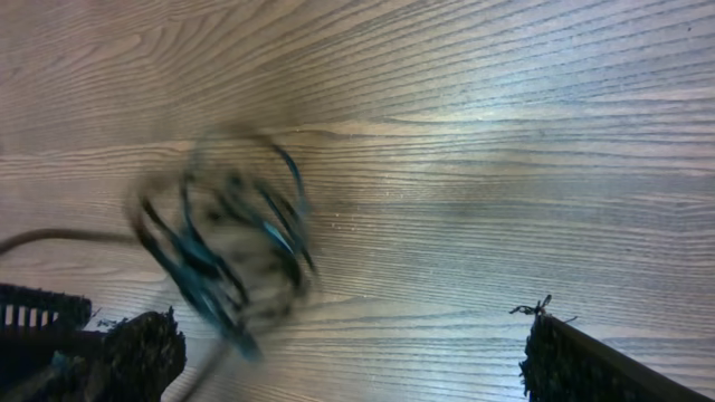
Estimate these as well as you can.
closer to camera: the spot at pixel (37, 250) or the spot at pixel (234, 193)? Answer: spot at pixel (234, 193)
Which has the larger depth value, the spot at pixel (326, 176) or the spot at pixel (29, 55)? Answer: spot at pixel (29, 55)
The spot at pixel (57, 262) nearer to the lens than the spot at pixel (242, 116)? (Y/N) Answer: N.
